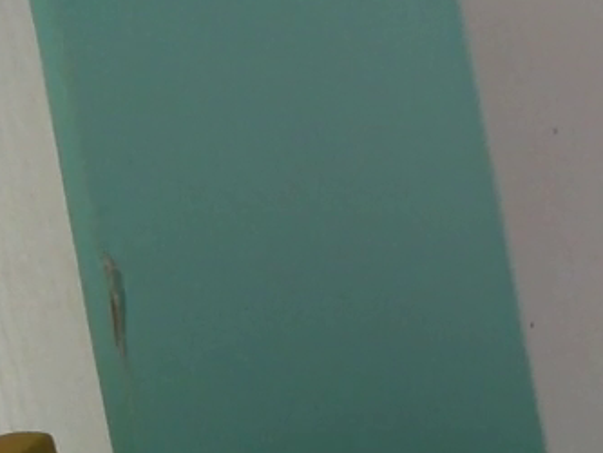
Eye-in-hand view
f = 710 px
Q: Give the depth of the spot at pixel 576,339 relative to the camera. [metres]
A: I'd estimate 0.169 m.
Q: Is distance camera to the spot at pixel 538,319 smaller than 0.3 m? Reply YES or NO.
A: YES
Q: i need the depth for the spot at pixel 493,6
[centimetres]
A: Around 16.7 cm.
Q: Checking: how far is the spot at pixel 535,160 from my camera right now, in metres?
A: 0.168 m from the camera.
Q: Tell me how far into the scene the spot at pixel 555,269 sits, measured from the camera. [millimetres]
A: 168 mm from the camera.
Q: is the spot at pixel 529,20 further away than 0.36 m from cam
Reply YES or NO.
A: NO
